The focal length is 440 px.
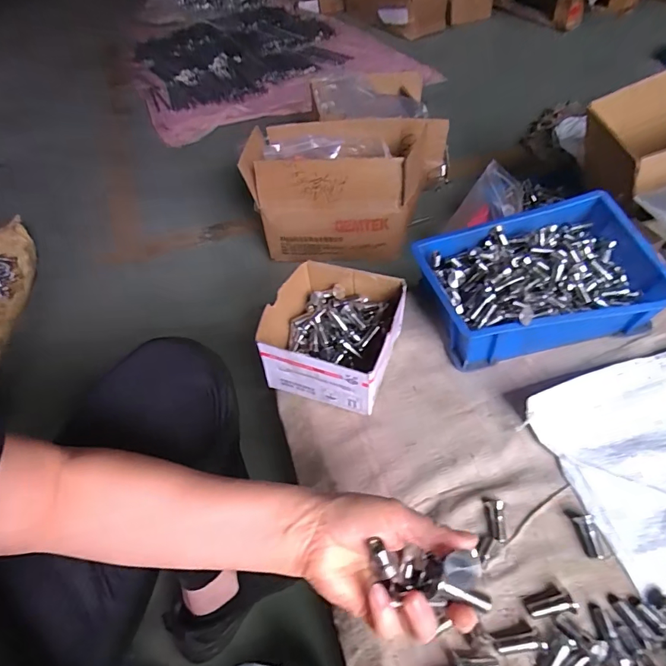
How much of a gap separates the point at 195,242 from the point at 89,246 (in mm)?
367

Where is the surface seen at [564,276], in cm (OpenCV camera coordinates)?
(26.4, -6.4, 50.6)

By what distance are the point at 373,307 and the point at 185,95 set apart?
238.7cm

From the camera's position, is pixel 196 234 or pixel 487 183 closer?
pixel 487 183

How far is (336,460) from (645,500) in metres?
0.30

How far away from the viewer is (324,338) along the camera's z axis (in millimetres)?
527

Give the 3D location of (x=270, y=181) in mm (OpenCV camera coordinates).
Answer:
(-146, -357, 1045)

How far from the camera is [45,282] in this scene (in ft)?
4.45

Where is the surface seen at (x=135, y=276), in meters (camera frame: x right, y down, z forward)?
(-0.624, -0.177, 1.402)

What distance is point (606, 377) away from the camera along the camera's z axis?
496mm

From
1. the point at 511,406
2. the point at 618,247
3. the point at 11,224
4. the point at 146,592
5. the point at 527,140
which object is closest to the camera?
the point at 146,592

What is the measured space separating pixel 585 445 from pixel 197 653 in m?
0.56

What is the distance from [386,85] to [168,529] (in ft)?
4.50

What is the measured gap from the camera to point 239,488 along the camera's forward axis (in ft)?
1.04

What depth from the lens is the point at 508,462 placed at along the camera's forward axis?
45.6 centimetres

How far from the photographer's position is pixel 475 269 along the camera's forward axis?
0.55 m

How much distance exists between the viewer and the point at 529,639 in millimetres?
350

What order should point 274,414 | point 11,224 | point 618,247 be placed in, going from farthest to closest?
point 11,224
point 274,414
point 618,247

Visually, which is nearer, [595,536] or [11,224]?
[595,536]

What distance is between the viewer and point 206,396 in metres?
0.47

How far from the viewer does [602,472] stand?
43.9 centimetres

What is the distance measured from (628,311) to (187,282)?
120.6 cm

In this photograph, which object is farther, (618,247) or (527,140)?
(527,140)
